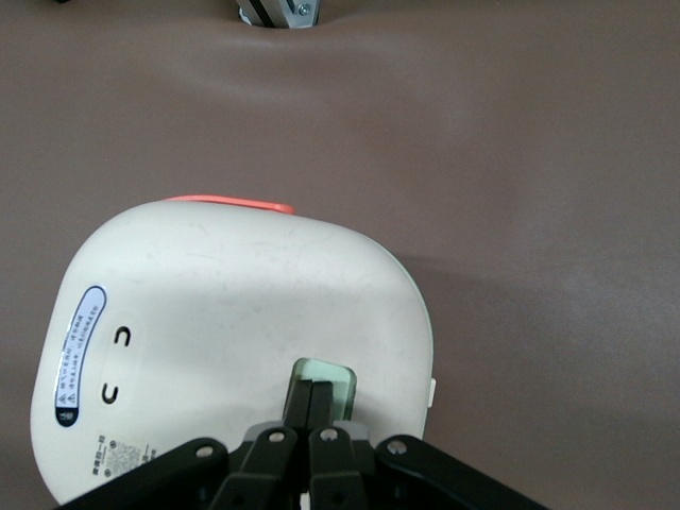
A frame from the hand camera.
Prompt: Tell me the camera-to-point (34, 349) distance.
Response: 40.8 cm

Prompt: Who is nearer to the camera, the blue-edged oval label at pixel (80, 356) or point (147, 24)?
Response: the blue-edged oval label at pixel (80, 356)

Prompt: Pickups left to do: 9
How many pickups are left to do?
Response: 9 pickups

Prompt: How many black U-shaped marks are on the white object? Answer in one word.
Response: Two

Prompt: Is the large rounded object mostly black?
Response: No, it's mostly white

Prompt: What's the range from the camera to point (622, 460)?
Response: 28.5 cm

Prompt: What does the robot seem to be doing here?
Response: Gripping or handling a white device

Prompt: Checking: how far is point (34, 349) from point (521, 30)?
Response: 54.6 cm

